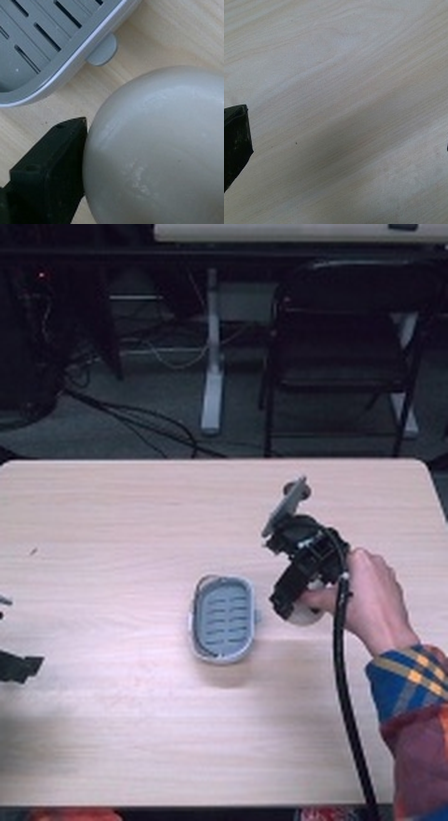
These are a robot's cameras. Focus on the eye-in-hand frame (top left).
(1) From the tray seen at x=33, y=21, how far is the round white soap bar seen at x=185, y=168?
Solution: Estimated: 0.126 meters.
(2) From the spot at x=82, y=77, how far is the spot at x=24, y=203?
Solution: Estimated: 0.134 meters.
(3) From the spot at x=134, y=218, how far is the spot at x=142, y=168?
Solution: Estimated: 0.016 meters.
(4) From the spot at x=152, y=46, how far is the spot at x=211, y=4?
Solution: Estimated: 0.046 meters.
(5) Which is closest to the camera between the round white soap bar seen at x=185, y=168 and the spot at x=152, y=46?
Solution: It's the round white soap bar seen at x=185, y=168.
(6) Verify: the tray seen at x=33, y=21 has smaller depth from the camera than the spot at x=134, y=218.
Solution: Nope.
